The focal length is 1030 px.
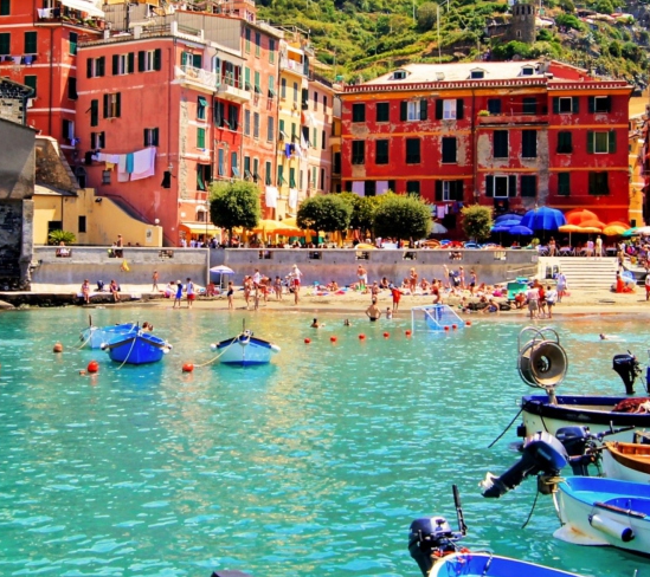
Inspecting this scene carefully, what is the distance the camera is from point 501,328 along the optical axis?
44396 millimetres

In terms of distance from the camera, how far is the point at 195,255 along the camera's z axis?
55452mm

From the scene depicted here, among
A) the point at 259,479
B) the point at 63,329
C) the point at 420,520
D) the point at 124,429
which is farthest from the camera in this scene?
the point at 63,329

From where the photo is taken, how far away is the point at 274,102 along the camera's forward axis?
225 feet

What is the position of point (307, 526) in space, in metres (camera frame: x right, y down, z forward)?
(-0.26, 3.50, 15.51)

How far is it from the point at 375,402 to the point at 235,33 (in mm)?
42603

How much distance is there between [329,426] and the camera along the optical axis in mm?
23441

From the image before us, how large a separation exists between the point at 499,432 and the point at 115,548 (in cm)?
1016

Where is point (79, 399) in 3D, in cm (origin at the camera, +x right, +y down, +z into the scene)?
(-631, 283, 2702)

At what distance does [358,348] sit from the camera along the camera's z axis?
126ft

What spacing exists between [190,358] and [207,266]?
20.9 m

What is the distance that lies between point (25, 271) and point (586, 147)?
1339 inches

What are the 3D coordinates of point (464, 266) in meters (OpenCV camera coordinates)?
(7.43, -1.17, 54.69)

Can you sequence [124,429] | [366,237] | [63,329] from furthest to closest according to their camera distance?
[366,237]
[63,329]
[124,429]

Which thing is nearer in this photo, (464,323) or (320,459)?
(320,459)

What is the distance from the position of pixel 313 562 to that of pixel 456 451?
6987mm

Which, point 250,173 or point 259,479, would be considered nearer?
point 259,479

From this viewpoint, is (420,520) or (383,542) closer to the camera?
(420,520)

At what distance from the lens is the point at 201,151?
60.7 m

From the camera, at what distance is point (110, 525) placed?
51.0ft

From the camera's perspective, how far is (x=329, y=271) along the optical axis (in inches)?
2172

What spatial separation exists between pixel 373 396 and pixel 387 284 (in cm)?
2640

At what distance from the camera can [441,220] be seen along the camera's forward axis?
66385 mm
